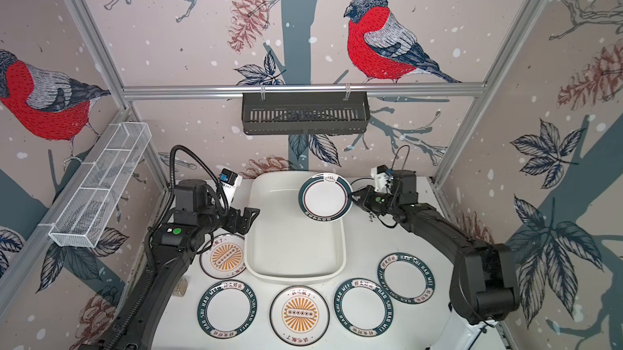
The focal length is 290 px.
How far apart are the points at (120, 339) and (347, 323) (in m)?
0.627
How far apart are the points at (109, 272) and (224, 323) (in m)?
0.399
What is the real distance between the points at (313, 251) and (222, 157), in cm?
54.1
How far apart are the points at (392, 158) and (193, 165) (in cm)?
84.5
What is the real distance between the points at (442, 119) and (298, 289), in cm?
80.7
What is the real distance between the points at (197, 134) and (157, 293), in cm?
76.8
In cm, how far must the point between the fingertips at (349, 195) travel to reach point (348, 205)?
3.9
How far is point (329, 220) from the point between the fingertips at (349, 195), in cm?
10.9
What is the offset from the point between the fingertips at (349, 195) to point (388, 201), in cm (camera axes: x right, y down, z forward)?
7.9, 2.0, -13.5
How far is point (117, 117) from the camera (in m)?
0.934
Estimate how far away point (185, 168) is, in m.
1.225
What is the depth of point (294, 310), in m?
0.874
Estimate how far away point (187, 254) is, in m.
0.535
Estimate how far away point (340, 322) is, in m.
0.842
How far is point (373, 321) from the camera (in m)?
0.849
